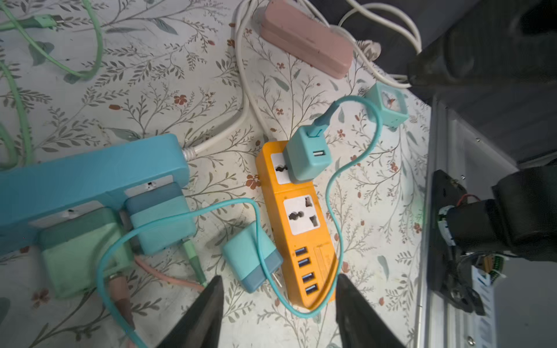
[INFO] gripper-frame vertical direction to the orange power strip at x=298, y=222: Down.
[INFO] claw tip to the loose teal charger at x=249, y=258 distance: 8.0 centimeters.
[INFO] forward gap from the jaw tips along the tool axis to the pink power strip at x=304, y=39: 30.7 centimeters.
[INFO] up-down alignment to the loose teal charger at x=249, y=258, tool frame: Down by 4.9 centimeters.
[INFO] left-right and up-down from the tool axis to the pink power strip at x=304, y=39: Right by 4.1 centimeters, up by 12.6 centimeters.
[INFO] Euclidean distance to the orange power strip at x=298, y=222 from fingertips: 10.1 centimeters.
